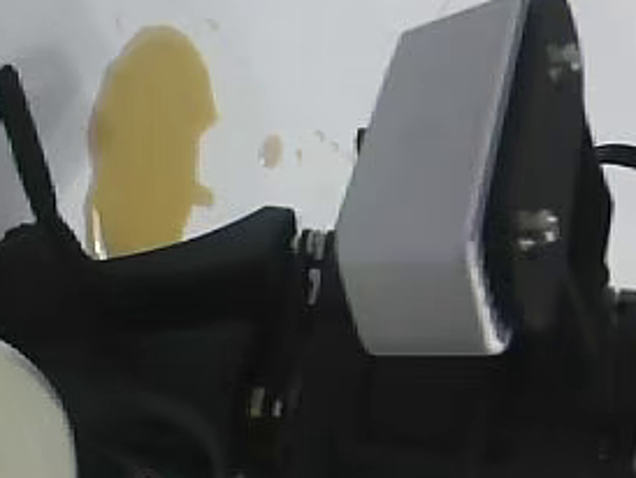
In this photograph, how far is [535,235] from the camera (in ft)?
0.57

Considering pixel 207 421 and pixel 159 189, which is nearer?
pixel 207 421

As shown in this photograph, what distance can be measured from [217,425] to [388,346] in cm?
4.1

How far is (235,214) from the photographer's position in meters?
0.37

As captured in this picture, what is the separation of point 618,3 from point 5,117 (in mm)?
331

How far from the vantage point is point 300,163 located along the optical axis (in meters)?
0.39

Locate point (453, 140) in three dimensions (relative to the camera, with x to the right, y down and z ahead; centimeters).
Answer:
(2.1, -1.5, 18.5)

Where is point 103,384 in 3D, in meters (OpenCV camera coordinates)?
(-0.042, 0.028, 0.231)

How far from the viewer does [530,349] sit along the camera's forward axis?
0.21 metres

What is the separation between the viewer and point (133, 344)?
0.769 feet

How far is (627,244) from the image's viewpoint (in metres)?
0.57

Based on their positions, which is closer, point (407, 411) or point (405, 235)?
point (405, 235)

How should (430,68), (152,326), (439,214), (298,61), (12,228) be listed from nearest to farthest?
(439,214) < (430,68) < (152,326) < (12,228) < (298,61)

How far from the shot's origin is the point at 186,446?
229 millimetres

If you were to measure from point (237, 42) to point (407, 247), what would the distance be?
0.20 meters

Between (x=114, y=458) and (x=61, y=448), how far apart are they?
1.5 centimetres

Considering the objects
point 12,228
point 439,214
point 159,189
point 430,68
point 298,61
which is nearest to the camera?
point 439,214

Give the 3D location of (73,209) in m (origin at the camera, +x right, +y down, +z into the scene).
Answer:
(-0.067, -0.008, 0.324)

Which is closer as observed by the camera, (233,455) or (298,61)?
(233,455)

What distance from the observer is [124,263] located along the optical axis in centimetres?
24.1

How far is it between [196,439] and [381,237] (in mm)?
65

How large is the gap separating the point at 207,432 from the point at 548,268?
0.244ft

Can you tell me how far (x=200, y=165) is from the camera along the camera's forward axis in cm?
35.9
